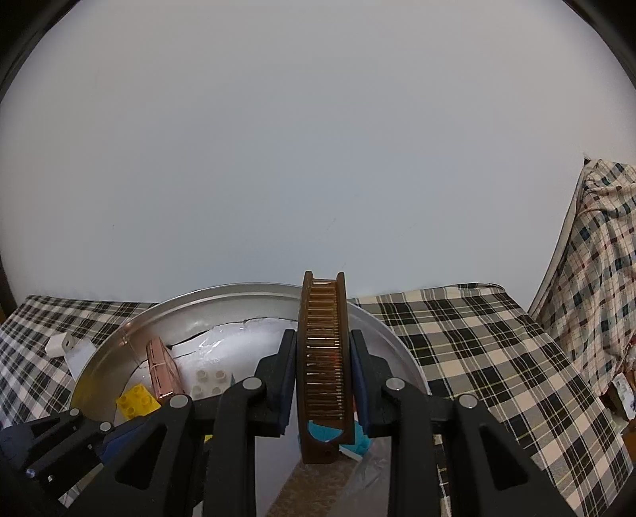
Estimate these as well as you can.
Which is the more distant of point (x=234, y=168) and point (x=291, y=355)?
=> point (x=234, y=168)
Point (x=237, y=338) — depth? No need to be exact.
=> 26 centimeters
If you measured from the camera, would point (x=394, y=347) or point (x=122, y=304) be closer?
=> point (x=394, y=347)
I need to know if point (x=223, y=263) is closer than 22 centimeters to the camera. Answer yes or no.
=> no
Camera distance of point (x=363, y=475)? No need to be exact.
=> 13 centimeters
